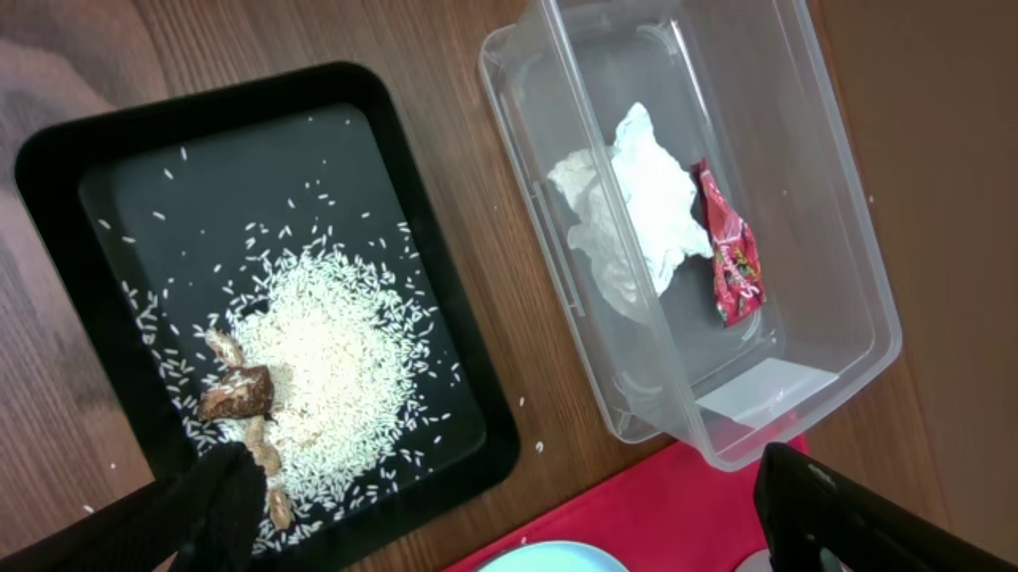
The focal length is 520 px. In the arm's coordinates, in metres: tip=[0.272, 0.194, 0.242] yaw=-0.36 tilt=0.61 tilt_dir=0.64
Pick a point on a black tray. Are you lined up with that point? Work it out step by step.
Black tray: pixel (291, 129)
Where the gripper would land if lowered straight down: (369, 354)
Error right in the image ≈ -0.050 m
Error up in the image ≈ 0.141 m
Image right, in the arm's axes = (cos(yaw), sin(yaw)) = (cos(-0.36), sin(-0.36)) = (0.936, -0.352)
Image up, in the arm's axes = (-sin(yaw), cos(yaw)) = (0.352, 0.936)
Move = error right × image right + error up × image up = -0.050 × (0.936, -0.352) + 0.141 × (0.352, 0.936) = (0.003, 0.150) m
New position = tip + move = (0.272, 0.194) + (0.003, 0.150) = (0.275, 0.344) m
Distance to move = √(0.003² + 0.150²) = 0.150 m
Lined up (within 0.02 m)? 0.150 ≥ 0.02, so no
